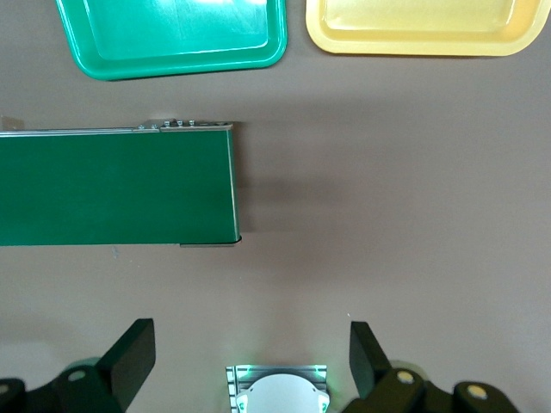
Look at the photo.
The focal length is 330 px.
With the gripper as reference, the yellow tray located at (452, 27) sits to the right.
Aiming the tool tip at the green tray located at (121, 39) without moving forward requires 176 millimetres left and 236 millimetres up.
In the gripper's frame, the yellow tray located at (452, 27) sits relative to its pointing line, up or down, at 244 millimetres up.
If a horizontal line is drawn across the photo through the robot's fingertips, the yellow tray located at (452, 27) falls above it.
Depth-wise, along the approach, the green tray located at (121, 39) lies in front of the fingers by 267 millimetres.
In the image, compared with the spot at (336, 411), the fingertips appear higher.
